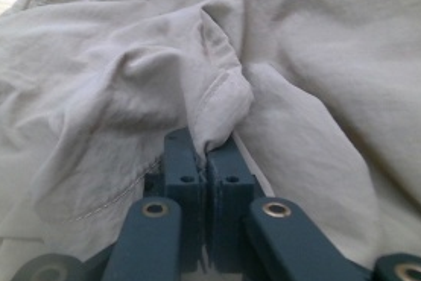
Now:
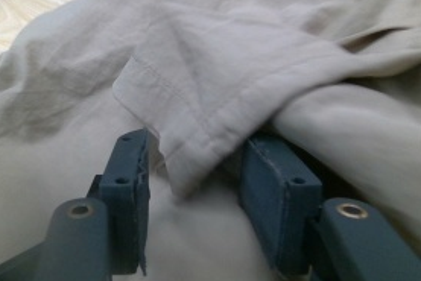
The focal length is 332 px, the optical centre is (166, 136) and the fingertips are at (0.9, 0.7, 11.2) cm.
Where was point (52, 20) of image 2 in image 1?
out of view
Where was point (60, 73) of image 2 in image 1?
out of view
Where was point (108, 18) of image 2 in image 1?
out of view
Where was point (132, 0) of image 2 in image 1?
[3, 42]
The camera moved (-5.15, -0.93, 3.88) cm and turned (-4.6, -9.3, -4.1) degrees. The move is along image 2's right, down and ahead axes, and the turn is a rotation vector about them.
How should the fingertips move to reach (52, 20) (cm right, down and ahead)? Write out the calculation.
In image 1: out of view, so can't triangulate
Depth: about 21.6 cm
Right of the camera = (x - centre x) * depth / focal length = (52 - 166) * 21.6 / 332 = -7.4 cm
Down from the camera = (y - centre y) * depth / focal length = (20 - 136) * 21.6 / 332 = -7.5 cm
Offset = (right, down, depth) - fingertips = (-7.4, -7.5, 21.6) - (0.9, 0.7, 11.2) = (-8.3, -8.2, 10.4) cm
Is that point where the fingertips would close? no
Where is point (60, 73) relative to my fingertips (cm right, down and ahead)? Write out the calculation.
In image 1: out of view, so can't triangulate
Depth: about 20.2 cm
Right of the camera = (x - centre x) * depth / focal length = (60 - 166) * 20.2 / 332 = -6.4 cm
Down from the camera = (y - centre y) * depth / focal length = (73 - 136) * 20.2 / 332 = -3.8 cm
Offset = (right, down, depth) - fingertips = (-6.4, -3.8, 20.2) - (0.9, 0.7, 11.2) = (-7.3, -4.5, 9.0) cm
Is that point where the fingertips would close? no
